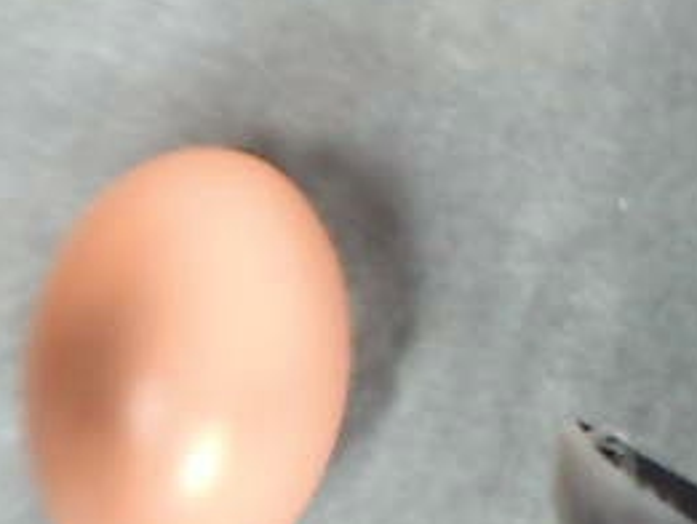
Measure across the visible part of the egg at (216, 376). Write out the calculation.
Actual size ~ 4.1 cm
Endpoints: (28, 366), (348, 383)
Apparent size = sqrt((348 - 28)**2 + (383 - 366)**2) = 320 px
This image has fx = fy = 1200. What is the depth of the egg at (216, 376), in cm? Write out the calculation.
Depth = focal length * actual size / apparent size = 1200 * 4.1 / 320 = 15.4 cm
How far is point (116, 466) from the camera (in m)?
0.146
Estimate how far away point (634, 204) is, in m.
0.179
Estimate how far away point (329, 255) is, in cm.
15.7
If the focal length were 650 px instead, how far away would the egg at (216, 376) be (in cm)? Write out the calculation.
Depth = focal length * actual size / apparent size = 650 * 4.1 / 320 = 8.3 cm
